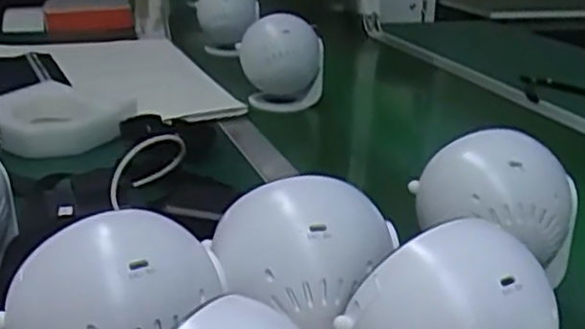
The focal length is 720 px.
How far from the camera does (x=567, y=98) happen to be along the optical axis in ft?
3.393

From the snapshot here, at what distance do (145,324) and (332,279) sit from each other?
10.2 centimetres

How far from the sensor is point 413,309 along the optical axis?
0.351 m

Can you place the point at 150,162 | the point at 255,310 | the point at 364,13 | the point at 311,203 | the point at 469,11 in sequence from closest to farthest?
1. the point at 255,310
2. the point at 311,203
3. the point at 150,162
4. the point at 364,13
5. the point at 469,11

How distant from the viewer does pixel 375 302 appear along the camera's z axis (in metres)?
0.353

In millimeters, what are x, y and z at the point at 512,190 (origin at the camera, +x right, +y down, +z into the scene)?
(148, 18, 482)

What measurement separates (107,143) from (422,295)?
21.86 inches

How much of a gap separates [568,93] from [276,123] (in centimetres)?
43.5

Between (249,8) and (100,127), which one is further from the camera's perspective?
(249,8)

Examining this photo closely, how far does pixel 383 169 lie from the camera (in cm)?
141.8

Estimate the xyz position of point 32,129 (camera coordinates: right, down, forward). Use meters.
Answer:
(-0.283, -0.038, 0.789)

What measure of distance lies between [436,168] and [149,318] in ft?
0.855

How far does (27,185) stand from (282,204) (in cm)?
38.4

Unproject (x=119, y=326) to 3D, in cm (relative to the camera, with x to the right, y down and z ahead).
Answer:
(-7.8, 7.3, 32.6)

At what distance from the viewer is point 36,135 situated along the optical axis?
30.00 inches

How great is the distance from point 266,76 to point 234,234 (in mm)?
571

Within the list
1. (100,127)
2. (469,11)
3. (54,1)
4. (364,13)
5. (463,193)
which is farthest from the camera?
(469,11)

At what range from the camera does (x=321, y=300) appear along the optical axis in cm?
37.7

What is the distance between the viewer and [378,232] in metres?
0.393

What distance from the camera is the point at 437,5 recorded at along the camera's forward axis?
6.685 ft

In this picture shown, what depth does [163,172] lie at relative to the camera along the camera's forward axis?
64.5 centimetres

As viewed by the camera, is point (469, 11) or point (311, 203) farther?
point (469, 11)

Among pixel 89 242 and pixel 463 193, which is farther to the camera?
pixel 463 193
